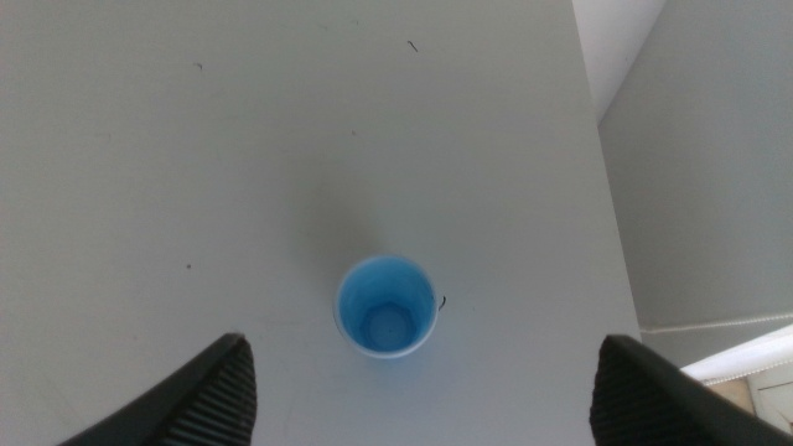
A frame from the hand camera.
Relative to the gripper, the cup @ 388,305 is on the left.
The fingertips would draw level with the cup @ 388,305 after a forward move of 30.2 centimetres.
